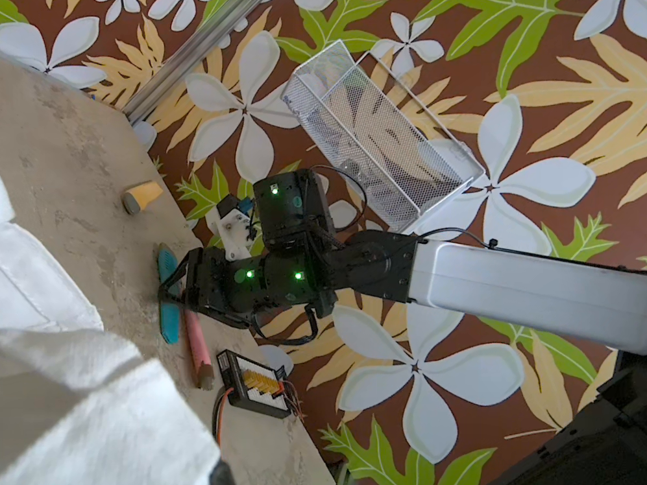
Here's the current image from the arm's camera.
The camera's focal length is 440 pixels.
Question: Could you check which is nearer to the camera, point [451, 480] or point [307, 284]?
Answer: point [307, 284]

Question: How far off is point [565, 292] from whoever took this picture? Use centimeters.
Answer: 39.4 cm

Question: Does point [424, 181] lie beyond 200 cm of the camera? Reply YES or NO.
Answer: NO

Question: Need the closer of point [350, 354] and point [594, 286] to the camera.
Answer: point [594, 286]

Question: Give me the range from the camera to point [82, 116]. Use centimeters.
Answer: 60.1 cm

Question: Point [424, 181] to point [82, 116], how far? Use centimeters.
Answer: 54.2 cm

